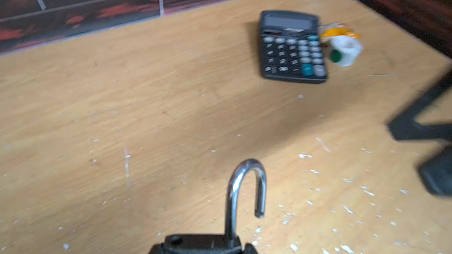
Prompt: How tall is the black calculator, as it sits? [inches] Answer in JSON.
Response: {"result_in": 1.6}

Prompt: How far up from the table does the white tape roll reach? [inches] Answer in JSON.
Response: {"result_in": 1.2}

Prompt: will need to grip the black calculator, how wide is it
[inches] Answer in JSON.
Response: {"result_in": 4.5}

